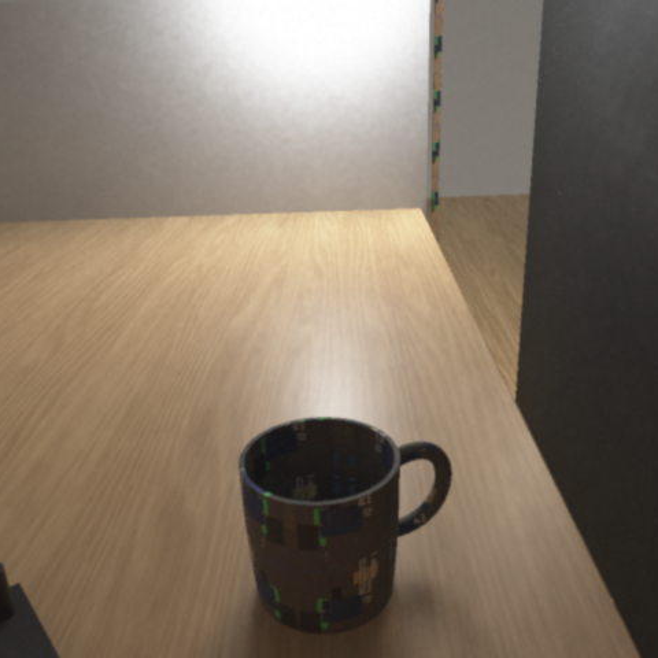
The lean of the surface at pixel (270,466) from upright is 1 deg.
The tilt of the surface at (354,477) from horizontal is 88 deg.
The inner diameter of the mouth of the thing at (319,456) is 7.6 centimetres.
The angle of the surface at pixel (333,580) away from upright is 3 deg.
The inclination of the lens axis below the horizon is 22 deg.
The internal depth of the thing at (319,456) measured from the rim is 7.8 centimetres.
